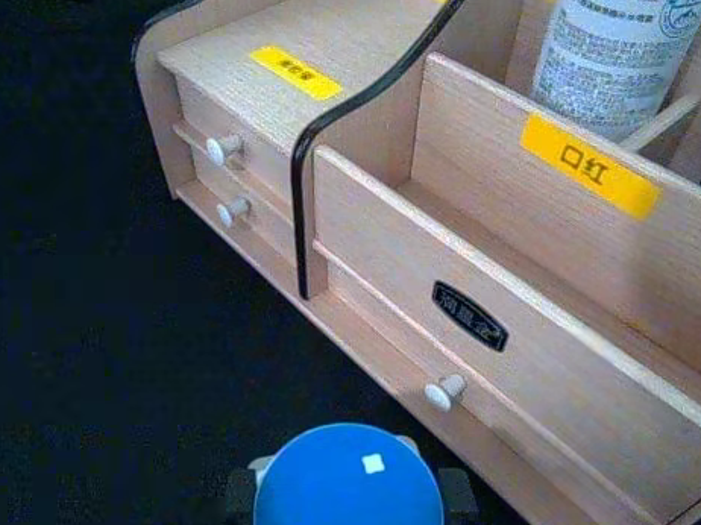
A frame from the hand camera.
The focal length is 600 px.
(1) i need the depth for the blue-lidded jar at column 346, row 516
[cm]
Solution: ~14.8 centimeters
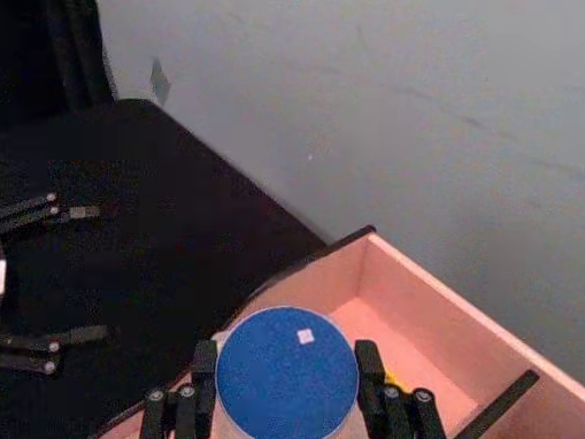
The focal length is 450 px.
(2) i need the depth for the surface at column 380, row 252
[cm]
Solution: ~26.2 centimeters
